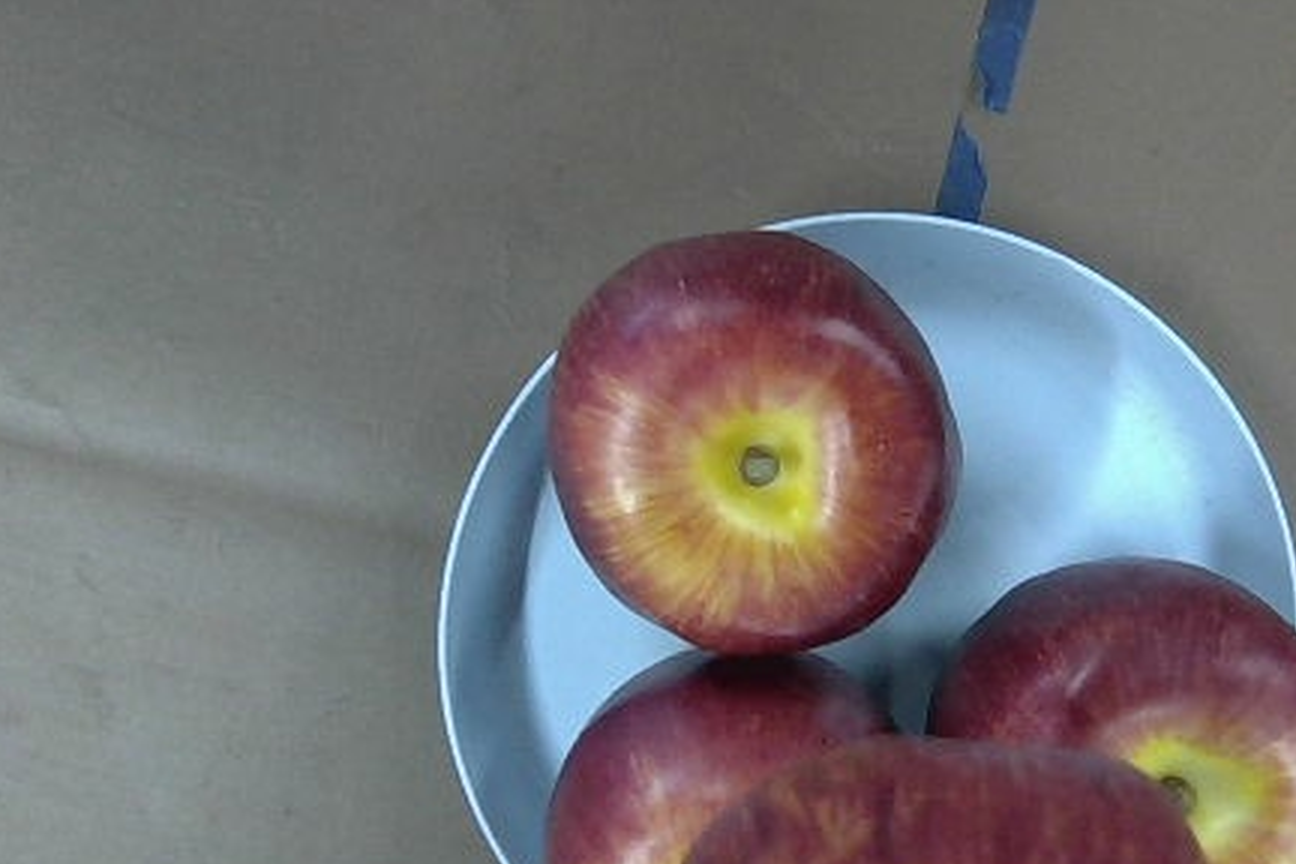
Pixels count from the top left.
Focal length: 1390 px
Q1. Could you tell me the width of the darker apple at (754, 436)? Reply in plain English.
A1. The darker apple at (754, 436) is approximately 72 mm in width.

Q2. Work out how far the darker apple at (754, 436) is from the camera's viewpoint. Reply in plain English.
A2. Looking through the camera, the darker apple at (754, 436) is about 238 mm away.

